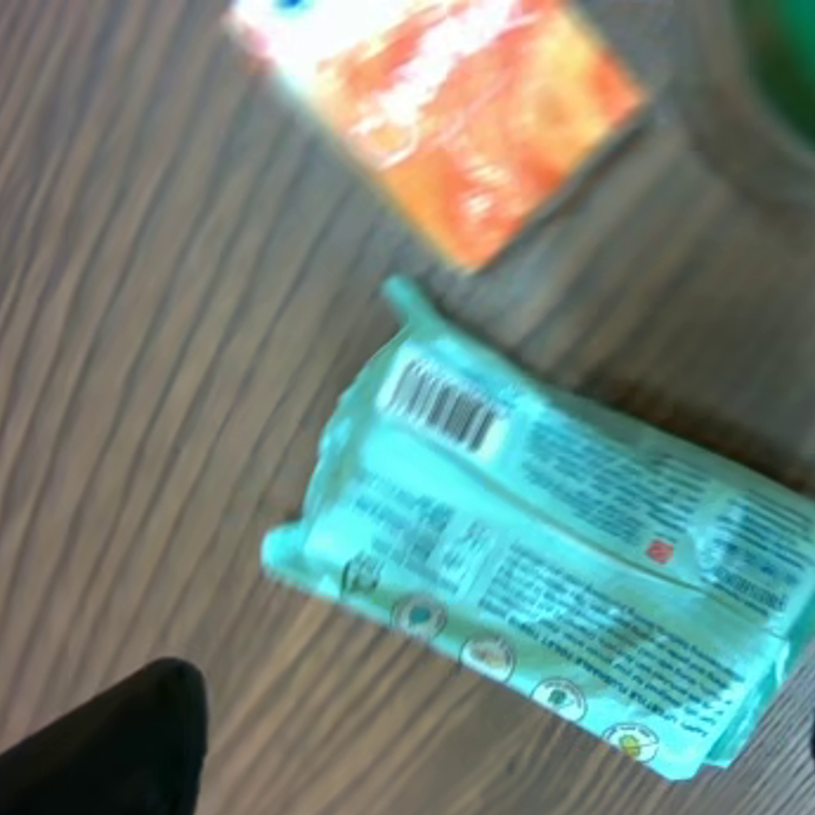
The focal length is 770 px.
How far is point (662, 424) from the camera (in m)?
0.19
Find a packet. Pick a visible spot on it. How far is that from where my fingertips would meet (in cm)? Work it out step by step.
Where the fingertips would meet: at (513, 703), depth ≈ 9.5 cm
Packet: at (608, 568), depth ≈ 17.3 cm
Ahead = object depth − fingertip depth = 17.3 − 9.5 = 7.8 cm
Right of the fingertips ≈ 2.1 cm
Down from the fingertips ≈ -0.2 cm
Straight-line distance = √(ahead² + right² + down²) = √(7.8² + 2.1² + (-0.2)²) = 8.1 cm
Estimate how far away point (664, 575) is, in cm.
17.1
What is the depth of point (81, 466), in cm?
20.5
